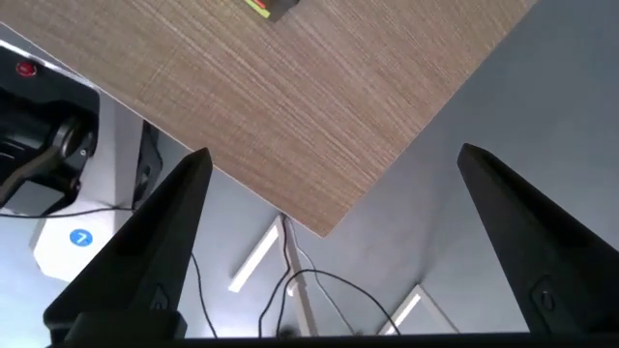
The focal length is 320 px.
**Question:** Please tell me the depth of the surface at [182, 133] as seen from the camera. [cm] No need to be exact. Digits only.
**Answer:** 24

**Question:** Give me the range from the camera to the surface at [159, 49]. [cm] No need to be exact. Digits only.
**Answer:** 22

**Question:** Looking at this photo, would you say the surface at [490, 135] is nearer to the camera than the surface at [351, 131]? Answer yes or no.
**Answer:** No.

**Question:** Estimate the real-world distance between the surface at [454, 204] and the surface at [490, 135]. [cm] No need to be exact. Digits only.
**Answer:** 29

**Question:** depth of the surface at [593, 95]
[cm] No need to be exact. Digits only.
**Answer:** 118

